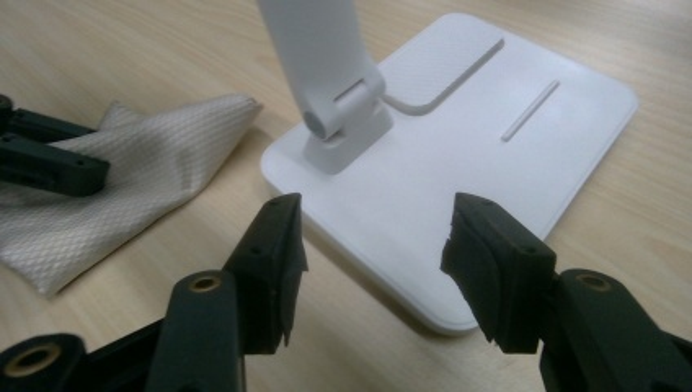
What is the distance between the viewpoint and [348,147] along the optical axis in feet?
0.529

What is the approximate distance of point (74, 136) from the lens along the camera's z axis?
18.4cm

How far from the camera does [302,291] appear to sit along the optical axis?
151 millimetres

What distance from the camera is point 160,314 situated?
0.493ft

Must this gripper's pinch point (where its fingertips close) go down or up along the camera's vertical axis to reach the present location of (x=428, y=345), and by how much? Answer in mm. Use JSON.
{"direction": "down", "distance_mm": 51}

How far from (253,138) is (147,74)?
4.21 inches

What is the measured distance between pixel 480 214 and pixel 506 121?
11.2 centimetres

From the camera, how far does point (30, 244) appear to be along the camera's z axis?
15.9 centimetres

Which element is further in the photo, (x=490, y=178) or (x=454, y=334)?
(x=490, y=178)

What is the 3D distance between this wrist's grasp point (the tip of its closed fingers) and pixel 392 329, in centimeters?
5.5

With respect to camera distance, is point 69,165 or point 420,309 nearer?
point 420,309

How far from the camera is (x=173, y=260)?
0.536 ft

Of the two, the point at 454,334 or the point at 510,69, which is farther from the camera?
the point at 510,69

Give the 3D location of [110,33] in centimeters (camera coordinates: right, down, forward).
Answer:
(-18.6, -12.9, 27.8)

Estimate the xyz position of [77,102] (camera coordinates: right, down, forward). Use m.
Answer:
(-0.178, -0.062, 0.233)

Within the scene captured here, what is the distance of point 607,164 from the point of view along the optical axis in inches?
6.96

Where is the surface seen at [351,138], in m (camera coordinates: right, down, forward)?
(0.003, -0.026, 0.160)

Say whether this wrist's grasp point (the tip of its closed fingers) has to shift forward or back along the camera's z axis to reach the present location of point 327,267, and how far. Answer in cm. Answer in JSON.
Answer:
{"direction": "forward", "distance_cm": 4.4}

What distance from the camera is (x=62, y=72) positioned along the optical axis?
9.96 inches

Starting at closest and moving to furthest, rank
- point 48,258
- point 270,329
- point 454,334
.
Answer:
point 270,329, point 454,334, point 48,258

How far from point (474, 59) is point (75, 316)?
0.231 m

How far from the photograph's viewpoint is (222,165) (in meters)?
0.193

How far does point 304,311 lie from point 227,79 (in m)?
0.165

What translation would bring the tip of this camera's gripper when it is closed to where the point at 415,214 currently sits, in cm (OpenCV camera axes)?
(2.1, 0.1, 3.9)

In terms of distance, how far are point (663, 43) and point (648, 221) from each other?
146 millimetres

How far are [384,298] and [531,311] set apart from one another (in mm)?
82

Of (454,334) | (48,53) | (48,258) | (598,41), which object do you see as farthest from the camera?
(48,53)
